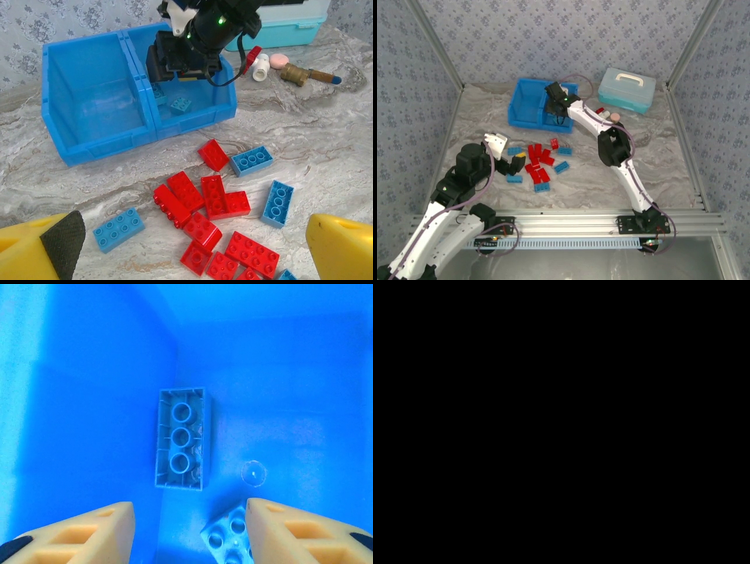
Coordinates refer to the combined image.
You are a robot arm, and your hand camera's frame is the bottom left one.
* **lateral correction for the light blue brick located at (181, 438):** left 0.5 cm
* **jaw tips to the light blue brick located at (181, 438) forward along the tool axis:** 6.7 cm
